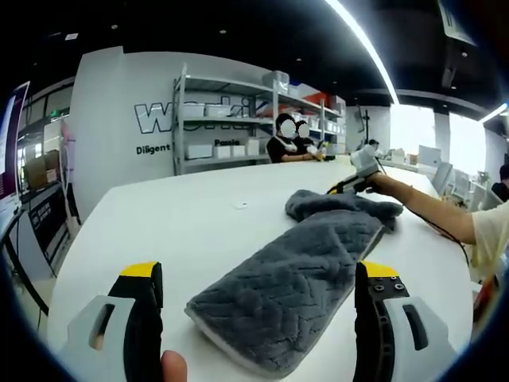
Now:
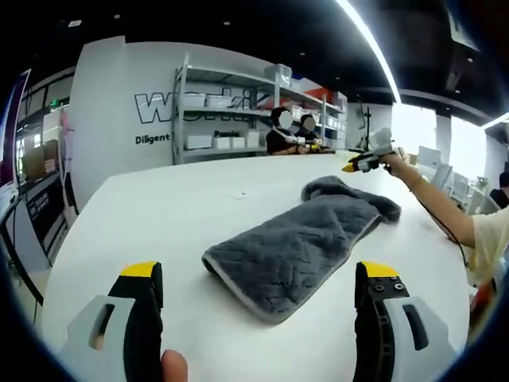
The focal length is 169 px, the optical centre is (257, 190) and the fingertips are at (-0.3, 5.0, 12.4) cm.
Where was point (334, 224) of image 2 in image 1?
[338, 249]
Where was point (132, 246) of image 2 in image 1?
[134, 257]
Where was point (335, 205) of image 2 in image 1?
[335, 224]
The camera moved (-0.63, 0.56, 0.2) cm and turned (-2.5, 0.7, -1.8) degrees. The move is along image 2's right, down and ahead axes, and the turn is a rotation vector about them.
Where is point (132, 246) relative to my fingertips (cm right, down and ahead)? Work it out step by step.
In image 1: (134, 257)
Lens distortion: too large to triangulate
Estimated depth ≈ 21.1 cm
Right of the camera ≈ -20.7 cm
Down from the camera ≈ 9.1 cm
From the fingertips = (right, down, depth) - fingertips = (-20.7, 9.1, 21.1) - (-0.3, 5.0, 12.4) = (-20.4, 4.1, 8.7) cm
Between the fingers? no
